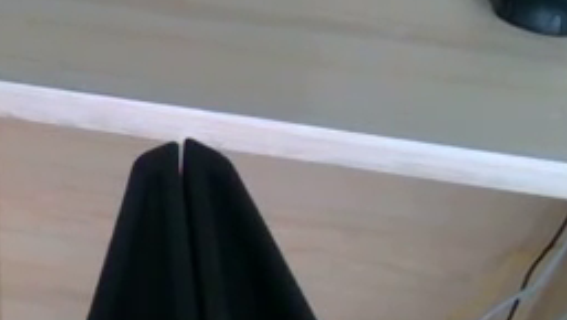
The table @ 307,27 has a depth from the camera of 37.8 centimetres.
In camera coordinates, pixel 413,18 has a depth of 41.5 centimetres.
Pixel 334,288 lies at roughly 93.7 centimetres from the camera.
